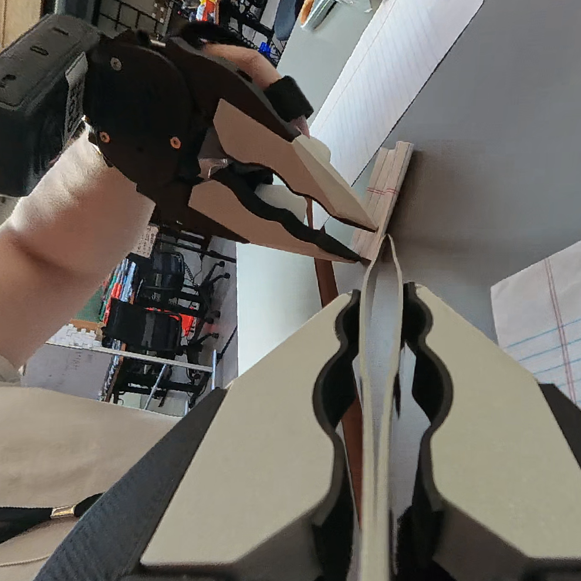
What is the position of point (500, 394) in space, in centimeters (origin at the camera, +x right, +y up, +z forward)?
(4.1, -2.0, 8.4)

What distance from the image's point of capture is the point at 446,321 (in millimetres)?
109

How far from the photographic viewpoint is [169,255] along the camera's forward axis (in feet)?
16.24

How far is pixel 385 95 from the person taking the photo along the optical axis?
31.3 centimetres

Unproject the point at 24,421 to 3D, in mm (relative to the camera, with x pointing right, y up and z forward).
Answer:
(-210, -112, 433)

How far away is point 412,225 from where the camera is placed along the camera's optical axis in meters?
0.24

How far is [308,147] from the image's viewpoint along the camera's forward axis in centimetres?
25.8

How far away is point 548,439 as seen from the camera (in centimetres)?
7.3

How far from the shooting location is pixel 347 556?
7.95 inches

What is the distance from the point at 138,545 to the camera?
0.225 ft

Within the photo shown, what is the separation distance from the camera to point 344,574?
0.20 meters

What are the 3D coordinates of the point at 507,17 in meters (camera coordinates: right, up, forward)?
(0.101, 0.124, 0.213)
